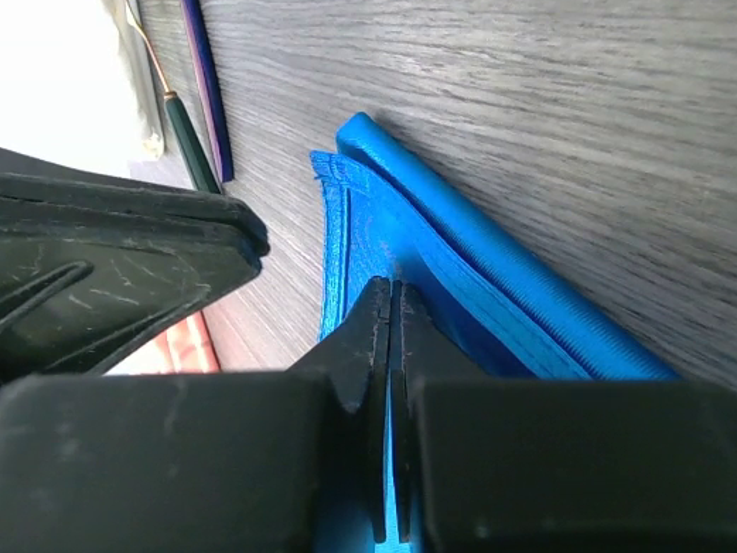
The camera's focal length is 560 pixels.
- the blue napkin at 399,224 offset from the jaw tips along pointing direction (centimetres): 0.6
